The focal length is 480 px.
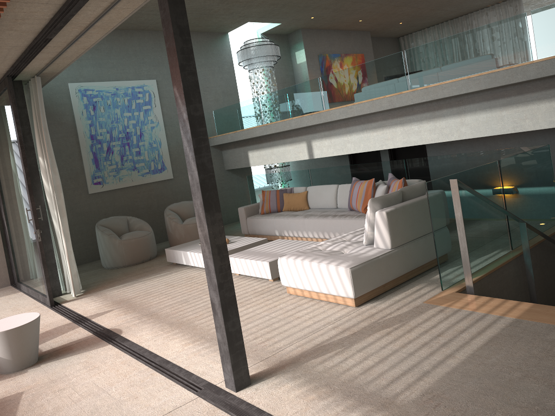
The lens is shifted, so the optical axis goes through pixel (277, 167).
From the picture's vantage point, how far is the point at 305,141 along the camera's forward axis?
8590mm

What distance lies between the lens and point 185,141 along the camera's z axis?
9.99 ft

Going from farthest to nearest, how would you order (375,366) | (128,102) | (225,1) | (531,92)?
1. (128,102)
2. (225,1)
3. (531,92)
4. (375,366)

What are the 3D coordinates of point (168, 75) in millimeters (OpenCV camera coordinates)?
(-2273, -1942, 10016)

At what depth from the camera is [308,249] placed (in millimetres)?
4918

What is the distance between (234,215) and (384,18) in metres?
6.31

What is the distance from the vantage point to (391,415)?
2534 mm

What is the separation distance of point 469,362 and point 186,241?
611cm

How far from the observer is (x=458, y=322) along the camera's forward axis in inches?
139

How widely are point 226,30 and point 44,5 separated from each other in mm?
7161

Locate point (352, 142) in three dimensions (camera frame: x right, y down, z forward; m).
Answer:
(1.21, -0.42, 7.75)

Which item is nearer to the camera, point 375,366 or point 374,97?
point 375,366

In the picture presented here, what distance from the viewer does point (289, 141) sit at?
8913 millimetres

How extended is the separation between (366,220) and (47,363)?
10.3 feet

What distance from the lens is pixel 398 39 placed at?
15.2 metres

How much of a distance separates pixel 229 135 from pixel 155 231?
2449mm

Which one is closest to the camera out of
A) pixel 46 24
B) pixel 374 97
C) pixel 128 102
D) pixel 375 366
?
pixel 375 366

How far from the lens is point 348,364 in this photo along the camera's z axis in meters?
3.18

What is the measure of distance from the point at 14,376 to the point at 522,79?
18.9 ft

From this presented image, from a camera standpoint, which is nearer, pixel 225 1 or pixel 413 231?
pixel 413 231

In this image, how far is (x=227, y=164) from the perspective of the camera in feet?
34.8

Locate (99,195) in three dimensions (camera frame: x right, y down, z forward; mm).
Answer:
(-3322, 522, 8935)

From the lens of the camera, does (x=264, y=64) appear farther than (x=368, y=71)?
Yes
